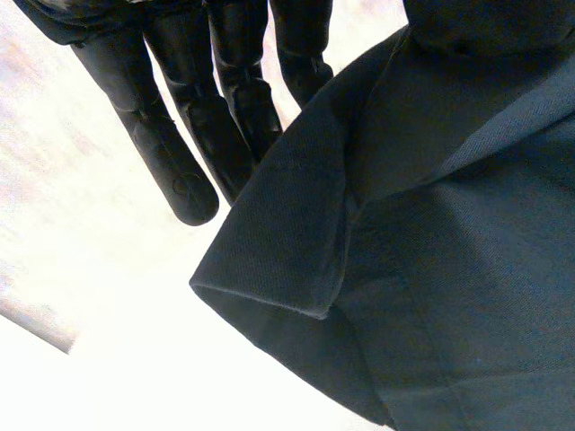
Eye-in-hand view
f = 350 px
What's the 3D distance the point at (118,314) to the point at (267,65)? I need it in m.
=> 0.544
Give me the range from the camera to the point at (16,284). I need it in m.
=> 0.594
I'd like the distance from the camera to the point at (118,314). I need it in m.
=> 0.647
Estimate depth: the point at (165,221). I need it in m.
=> 0.674
what depth is the point at (160,298) at
I need it in m.
=> 0.611
Farther one, the point at (259,401) or the point at (267,65)?
=> point at (267,65)
